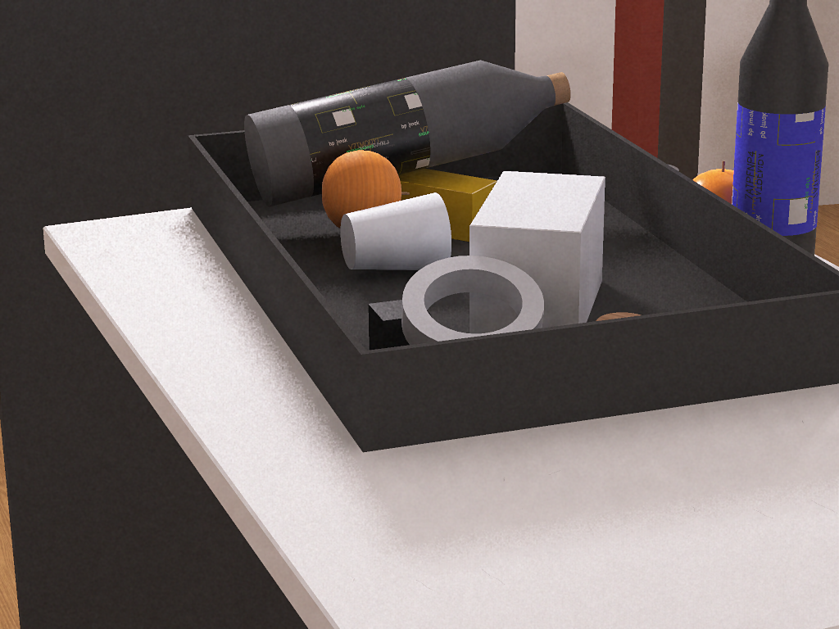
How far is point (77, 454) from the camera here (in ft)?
7.297

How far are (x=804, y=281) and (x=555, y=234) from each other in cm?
20.5

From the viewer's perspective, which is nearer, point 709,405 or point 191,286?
point 709,405

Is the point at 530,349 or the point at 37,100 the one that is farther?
the point at 37,100

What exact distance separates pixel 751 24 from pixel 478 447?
122.81 inches

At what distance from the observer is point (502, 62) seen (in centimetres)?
227.1

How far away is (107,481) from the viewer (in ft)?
7.386

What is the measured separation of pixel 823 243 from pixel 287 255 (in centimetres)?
289.2

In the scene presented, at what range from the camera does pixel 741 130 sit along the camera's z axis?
162.6cm

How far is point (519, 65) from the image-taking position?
419.0cm

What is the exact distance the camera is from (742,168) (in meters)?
1.632

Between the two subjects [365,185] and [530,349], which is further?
[365,185]

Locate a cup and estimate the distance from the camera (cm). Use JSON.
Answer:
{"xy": [397, 235], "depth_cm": 161.5}

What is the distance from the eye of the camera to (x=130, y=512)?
227.7cm

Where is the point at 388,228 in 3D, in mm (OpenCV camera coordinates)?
(-27, -75, 1614)

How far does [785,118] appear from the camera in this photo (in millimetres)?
1594

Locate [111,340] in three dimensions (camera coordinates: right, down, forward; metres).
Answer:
(-0.261, 0.022, 1.573)

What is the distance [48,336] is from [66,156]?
0.710 feet
